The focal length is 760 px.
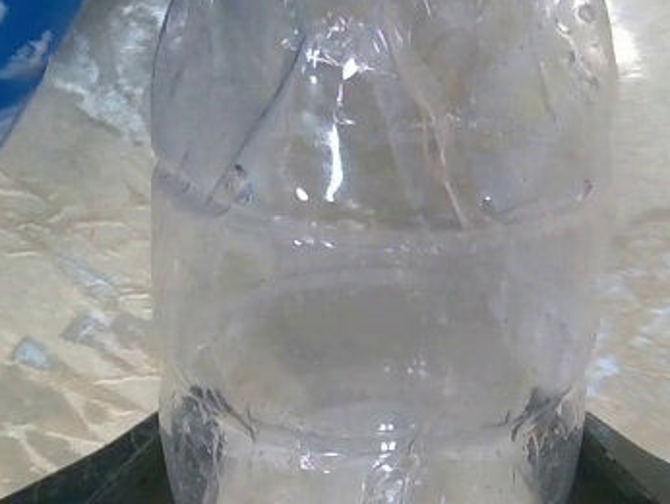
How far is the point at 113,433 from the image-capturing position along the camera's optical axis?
7.52 inches

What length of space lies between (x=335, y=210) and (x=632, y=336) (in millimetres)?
88

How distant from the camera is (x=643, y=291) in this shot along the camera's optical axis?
165 millimetres

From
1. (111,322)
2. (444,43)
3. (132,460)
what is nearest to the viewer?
(132,460)

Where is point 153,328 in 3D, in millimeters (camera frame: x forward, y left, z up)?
(174, 41, -17)

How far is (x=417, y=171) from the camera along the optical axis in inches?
4.86

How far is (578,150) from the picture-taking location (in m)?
0.14

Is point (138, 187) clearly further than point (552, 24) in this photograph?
Yes

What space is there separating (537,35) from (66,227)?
0.10 metres

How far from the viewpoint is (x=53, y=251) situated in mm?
165

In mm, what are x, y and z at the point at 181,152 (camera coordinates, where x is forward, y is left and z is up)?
(136, 27, 17)

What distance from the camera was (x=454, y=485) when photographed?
0.11 m

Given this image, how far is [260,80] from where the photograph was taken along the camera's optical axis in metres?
0.13

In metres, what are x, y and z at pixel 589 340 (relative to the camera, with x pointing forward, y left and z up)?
(0.170, -0.058, -0.020)

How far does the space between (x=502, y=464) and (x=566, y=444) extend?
12mm

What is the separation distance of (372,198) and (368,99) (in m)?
0.02

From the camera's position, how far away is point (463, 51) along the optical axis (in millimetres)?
127

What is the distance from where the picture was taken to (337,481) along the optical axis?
108mm

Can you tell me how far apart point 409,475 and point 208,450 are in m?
0.03

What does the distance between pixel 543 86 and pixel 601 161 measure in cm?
2.3

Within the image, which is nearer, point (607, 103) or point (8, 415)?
point (607, 103)

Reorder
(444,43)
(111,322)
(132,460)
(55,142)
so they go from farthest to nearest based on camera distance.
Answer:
(111,322) > (55,142) > (444,43) > (132,460)

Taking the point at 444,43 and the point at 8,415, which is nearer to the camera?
the point at 444,43
